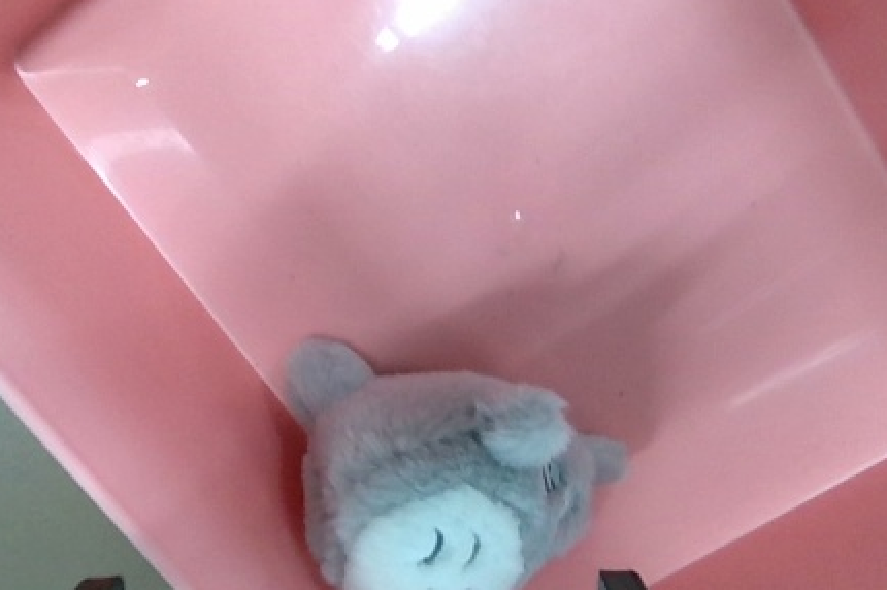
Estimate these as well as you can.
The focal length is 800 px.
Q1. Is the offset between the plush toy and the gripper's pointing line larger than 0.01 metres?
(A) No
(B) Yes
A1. (B)

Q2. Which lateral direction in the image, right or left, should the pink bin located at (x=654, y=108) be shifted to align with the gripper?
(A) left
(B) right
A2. (A)

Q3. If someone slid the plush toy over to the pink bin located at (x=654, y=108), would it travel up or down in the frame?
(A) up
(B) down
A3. (A)

